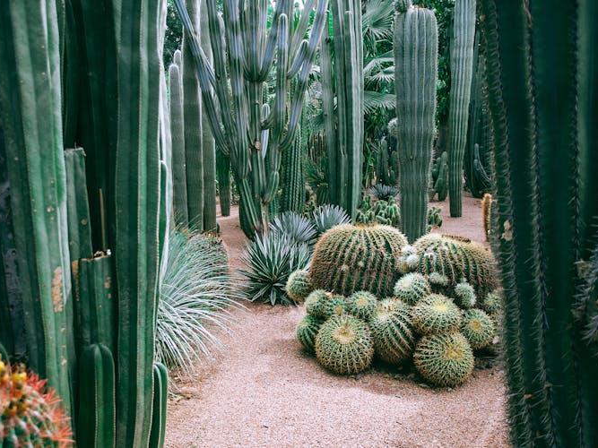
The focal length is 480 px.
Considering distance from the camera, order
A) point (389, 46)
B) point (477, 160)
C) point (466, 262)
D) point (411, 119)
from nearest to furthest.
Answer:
1. point (466, 262)
2. point (411, 119)
3. point (477, 160)
4. point (389, 46)

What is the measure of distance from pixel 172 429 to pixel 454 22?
9949mm

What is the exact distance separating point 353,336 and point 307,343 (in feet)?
1.68

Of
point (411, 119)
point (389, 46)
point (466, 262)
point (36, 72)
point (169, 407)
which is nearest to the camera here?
point (36, 72)

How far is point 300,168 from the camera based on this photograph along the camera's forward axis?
8337 mm

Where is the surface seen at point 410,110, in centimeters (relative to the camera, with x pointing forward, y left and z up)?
(658, -152, 155)

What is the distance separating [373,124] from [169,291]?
11048mm

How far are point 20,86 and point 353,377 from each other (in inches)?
122

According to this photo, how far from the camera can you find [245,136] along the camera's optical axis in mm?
6544

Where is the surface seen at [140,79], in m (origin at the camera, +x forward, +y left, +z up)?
(1.83, 0.61, 0.55)

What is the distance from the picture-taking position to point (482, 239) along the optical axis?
8.28 meters

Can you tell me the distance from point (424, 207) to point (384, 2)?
356 inches

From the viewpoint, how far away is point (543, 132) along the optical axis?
63.2 inches

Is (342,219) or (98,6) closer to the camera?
(98,6)

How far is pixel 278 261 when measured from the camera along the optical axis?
5.78 meters

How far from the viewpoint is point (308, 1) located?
6.80 meters

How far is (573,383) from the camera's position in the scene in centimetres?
158

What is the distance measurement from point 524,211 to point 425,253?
2581 millimetres

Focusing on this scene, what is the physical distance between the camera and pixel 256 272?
228 inches

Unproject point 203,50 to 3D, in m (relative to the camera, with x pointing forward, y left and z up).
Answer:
(6.78, 1.36, 2.46)

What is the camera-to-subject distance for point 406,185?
6.61 meters

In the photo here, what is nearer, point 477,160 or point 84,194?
point 84,194
